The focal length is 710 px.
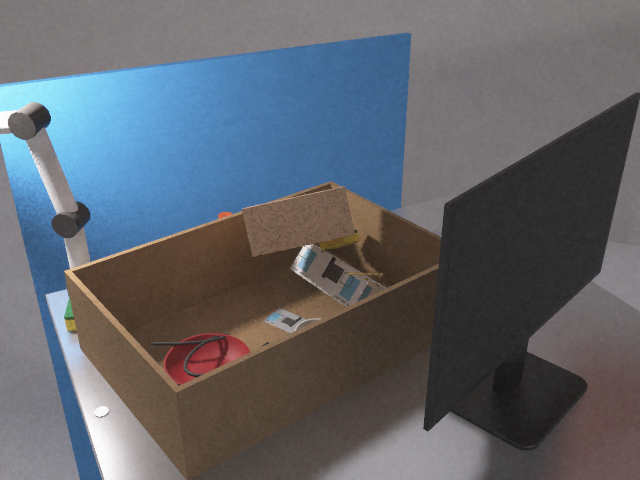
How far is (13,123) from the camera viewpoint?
4.167 ft

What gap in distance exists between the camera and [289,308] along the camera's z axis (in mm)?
1417

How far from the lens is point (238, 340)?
1.276 meters

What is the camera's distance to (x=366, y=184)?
81.69 inches

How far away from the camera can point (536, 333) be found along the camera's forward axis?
134.8cm

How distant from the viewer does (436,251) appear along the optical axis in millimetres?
1337

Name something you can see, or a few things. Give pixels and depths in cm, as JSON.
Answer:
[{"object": "box", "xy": [333, 276], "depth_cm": 138.0}]

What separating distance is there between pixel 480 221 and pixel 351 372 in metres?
0.434

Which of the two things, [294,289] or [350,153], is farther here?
[350,153]

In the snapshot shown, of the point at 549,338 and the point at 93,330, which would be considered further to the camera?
the point at 549,338

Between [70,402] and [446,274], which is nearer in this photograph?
[446,274]

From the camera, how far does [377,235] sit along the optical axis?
146.5 centimetres

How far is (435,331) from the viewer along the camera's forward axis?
87.9cm

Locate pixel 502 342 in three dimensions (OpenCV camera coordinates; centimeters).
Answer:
(27.3, 15.3, 105.5)

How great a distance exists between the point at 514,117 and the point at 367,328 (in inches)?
101.19

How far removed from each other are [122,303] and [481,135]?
262.4cm

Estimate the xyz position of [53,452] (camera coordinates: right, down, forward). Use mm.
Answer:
(-886, 707, 2347)

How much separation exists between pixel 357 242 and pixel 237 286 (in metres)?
0.275
